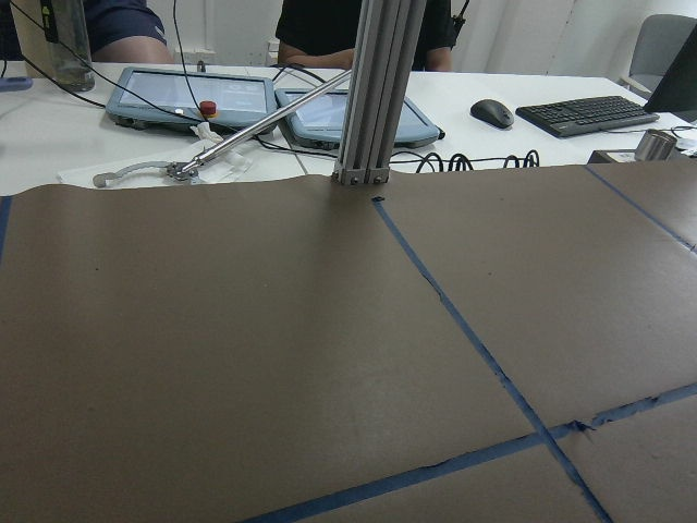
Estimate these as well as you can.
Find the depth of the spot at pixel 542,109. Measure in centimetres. 124.7 centimetres.
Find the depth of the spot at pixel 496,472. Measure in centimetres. 37.1 centimetres.
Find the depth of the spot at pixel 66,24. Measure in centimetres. 89.4 centimetres.
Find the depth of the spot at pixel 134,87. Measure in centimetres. 94.7 centimetres.
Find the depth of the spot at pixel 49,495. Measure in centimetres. 31.1 centimetres.
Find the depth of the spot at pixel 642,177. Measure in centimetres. 82.3 centimetres.
